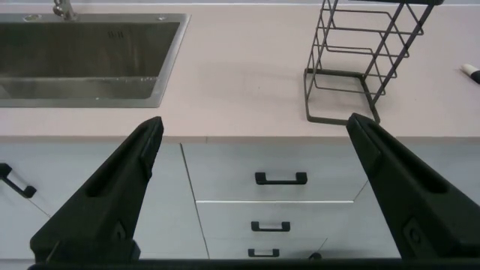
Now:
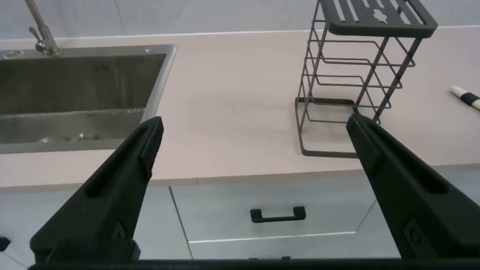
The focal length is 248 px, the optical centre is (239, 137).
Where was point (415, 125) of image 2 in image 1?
[420, 99]
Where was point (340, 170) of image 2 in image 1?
[342, 136]
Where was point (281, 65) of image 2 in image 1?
[293, 37]
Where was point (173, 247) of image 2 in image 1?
[181, 206]
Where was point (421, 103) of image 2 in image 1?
[429, 78]
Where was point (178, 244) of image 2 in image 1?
[185, 201]
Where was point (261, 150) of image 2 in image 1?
[268, 114]
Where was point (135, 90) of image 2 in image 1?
[148, 58]
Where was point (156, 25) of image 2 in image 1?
out of view
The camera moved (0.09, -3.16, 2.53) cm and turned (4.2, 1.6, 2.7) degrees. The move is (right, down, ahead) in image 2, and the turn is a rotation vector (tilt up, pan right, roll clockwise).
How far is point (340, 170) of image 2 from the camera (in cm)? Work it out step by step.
Match in image 1: (342, 136)
Lens distortion: small
With the camera's turn undone = (342, 136) rotated by (-4.2, -1.6, -2.7) degrees = (334, 149)
Shift in y = 149 - 170 = -21 px
Pixels from centre = 149 - 137 = 12 px
Depth = (focal length * move down - pixels from centre * move ahead) / shift = (248 * (-3.16) - 12 * 2.53) / (-21) = (-783.68 - 30.36) / (-21) = -814.04 / (-21) = 38.8 cm
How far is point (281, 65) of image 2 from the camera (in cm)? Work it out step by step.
Match in image 1: (293, 37)
Lens distortion: small
With the camera's turn undone = (293, 37) rotated by (-4.2, -1.6, -2.7) degrees = (280, 56)
Shift in y = 56 - 65 = -9 px, too small to triangulate
Depth by eye: about 65.2 cm
